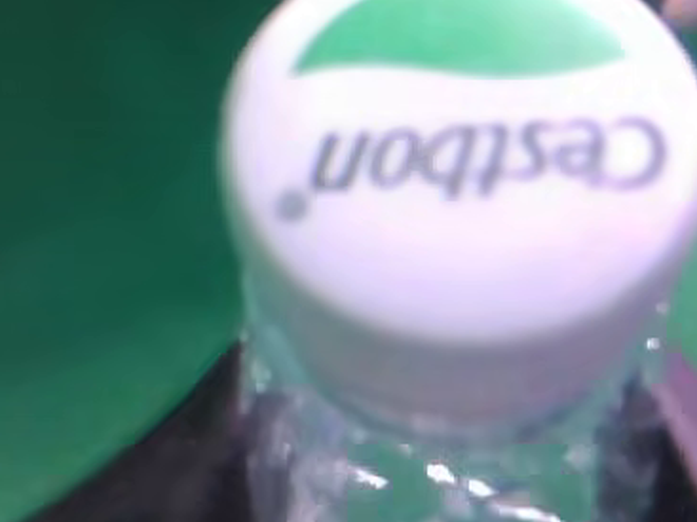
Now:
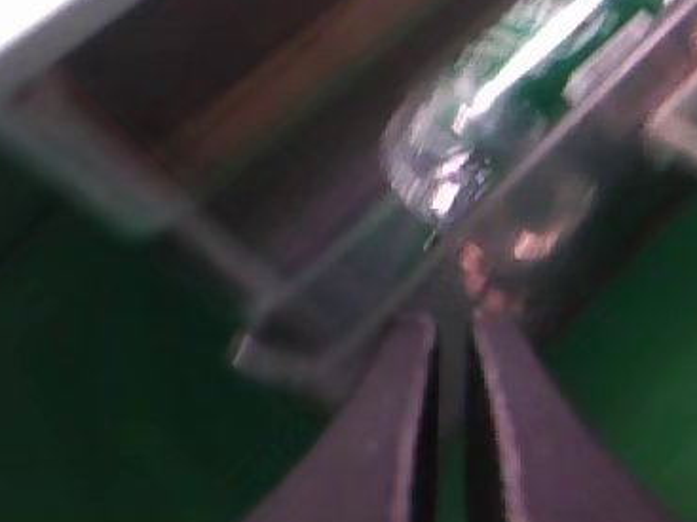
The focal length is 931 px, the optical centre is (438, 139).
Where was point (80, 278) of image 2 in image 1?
out of view
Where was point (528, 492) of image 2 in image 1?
on the gripper
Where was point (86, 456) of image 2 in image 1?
out of view
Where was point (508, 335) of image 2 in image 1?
on the gripper
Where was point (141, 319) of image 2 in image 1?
out of view
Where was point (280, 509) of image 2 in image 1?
on the gripper
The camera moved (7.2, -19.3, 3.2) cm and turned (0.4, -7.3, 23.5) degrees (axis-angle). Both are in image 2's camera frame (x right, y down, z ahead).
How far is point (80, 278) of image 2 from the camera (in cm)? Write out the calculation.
In image 1: out of view, so can't triangulate
Depth by eye ≈ 59.5 cm
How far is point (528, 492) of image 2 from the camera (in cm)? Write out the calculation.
In image 1: it moves with the camera, so can't triangulate
Depth by eye ≈ 7.8 cm
